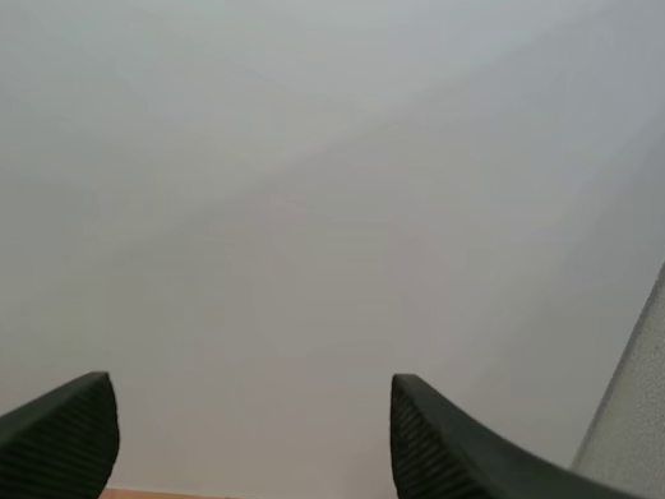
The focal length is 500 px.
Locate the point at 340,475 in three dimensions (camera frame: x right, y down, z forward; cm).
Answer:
(0.8, 24.0, 51.8)

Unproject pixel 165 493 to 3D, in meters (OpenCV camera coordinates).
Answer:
(-0.173, 0.252, 0.495)

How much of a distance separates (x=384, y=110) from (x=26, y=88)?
26.9cm

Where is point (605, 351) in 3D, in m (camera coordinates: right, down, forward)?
(0.271, 0.102, 0.499)

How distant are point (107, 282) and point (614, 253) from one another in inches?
17.86

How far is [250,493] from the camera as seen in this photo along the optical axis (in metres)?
0.51

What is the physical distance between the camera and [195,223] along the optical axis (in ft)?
1.33

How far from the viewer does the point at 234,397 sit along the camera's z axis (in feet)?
1.54

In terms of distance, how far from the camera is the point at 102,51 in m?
0.35

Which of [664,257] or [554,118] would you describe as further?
[664,257]

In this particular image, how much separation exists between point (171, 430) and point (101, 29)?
358 mm

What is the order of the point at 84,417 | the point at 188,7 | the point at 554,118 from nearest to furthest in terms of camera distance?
the point at 84,417 < the point at 188,7 < the point at 554,118

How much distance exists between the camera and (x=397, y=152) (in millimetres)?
406

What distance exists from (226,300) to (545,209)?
29.0 centimetres

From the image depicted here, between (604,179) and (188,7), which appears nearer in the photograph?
(188,7)

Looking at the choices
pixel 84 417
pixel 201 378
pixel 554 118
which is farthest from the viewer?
pixel 201 378

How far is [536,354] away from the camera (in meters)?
0.49

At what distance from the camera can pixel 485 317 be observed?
47.0 cm

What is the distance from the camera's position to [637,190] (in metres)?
0.44

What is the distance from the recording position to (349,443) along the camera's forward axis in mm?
505

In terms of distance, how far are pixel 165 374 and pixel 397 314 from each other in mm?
223

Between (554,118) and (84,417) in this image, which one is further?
(554,118)

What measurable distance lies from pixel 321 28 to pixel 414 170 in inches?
5.19
